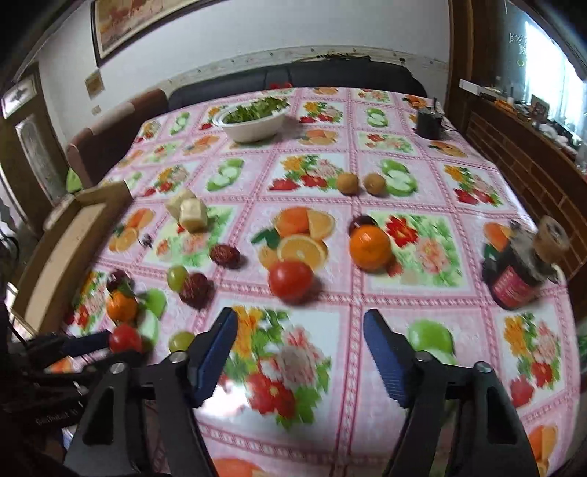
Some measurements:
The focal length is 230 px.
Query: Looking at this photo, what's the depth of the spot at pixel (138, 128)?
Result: 115.3 cm
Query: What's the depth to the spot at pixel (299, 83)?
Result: 112.2 cm
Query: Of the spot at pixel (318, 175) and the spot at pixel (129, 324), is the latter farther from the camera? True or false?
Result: false
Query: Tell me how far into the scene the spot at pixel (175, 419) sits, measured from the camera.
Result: 4.3 cm
